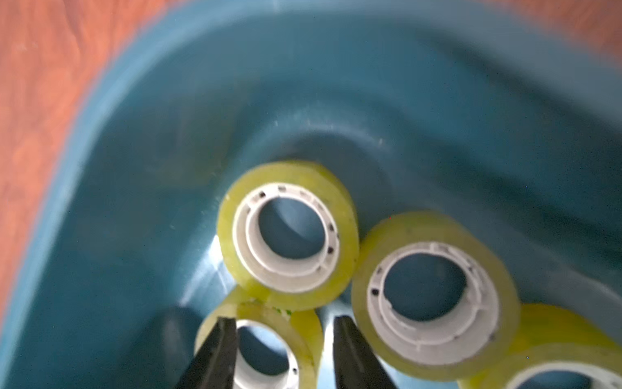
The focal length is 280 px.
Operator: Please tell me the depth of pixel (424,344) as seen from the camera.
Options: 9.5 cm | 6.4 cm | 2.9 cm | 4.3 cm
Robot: 9.5 cm
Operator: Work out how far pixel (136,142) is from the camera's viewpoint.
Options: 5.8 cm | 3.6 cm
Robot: 5.8 cm
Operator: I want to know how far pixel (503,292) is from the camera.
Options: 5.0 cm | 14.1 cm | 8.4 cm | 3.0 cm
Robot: 8.4 cm
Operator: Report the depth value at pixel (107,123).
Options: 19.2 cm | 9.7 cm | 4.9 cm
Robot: 4.9 cm
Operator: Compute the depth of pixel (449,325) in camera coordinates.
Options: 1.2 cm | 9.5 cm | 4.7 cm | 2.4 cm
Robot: 9.5 cm
